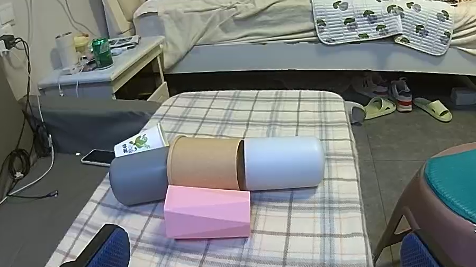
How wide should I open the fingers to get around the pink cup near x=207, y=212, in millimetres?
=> Maybe 59 mm.
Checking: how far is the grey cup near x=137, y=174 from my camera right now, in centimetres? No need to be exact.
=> Estimated at 41 cm.
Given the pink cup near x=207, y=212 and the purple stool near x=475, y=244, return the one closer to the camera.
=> The nearer one is the pink cup.
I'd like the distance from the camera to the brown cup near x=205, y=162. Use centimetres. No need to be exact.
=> 39 cm from the camera.
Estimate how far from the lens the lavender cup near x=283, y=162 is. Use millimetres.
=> Around 413 mm.
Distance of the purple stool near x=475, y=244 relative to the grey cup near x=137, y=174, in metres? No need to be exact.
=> Straight line: 0.50 m.
